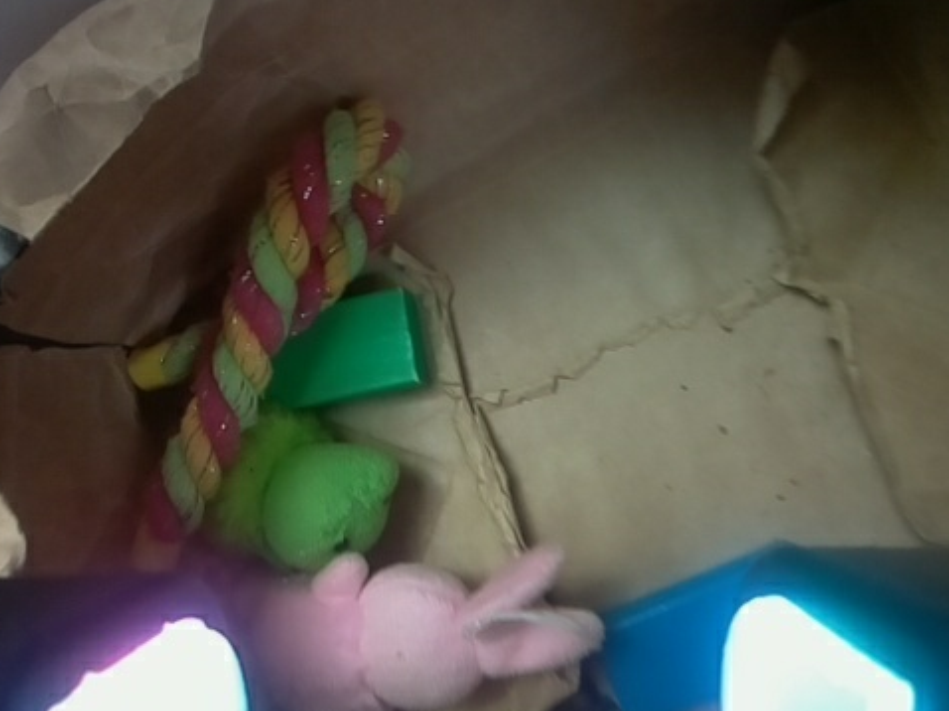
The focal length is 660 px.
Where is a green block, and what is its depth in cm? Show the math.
Position in the image: (358, 350)
Endpoints: (333, 307), (352, 400)
Size in the image = sqrt((352 - 333)^2 + (400 - 307)^2) = 95 px
Actual size ≈ 2.9 cm
Depth = focal length * actual size / size in the image = 660 * 2.9 / 95 = 20.1 cm
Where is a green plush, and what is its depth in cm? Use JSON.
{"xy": [312, 495], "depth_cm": 17.6}
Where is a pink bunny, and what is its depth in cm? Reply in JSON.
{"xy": [411, 628], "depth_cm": 16.2}
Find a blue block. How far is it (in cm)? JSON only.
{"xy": [670, 646], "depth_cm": 18.1}
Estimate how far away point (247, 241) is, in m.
0.176
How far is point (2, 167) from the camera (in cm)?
11.0
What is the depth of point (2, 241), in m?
0.111
